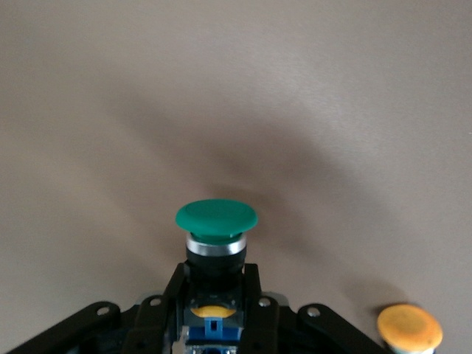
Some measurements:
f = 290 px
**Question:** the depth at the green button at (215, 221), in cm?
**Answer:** About 13.4 cm.

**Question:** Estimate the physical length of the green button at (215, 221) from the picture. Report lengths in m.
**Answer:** About 0.039 m.

